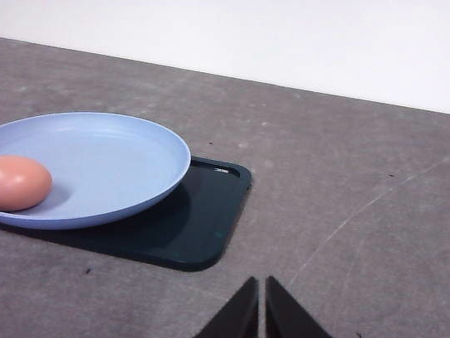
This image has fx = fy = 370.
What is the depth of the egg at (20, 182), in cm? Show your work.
Real size ≈ 4.1 cm
Edges: (20, 156), (20, 209)
Size in pixels = 209 − 156 = 53 px
Distance = focal length × real size ÷ size in pixels = 370 × 4.1 ÷ 53 = 28.6 cm
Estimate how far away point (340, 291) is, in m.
0.288
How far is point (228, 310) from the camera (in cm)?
9.7
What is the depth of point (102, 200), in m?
0.331
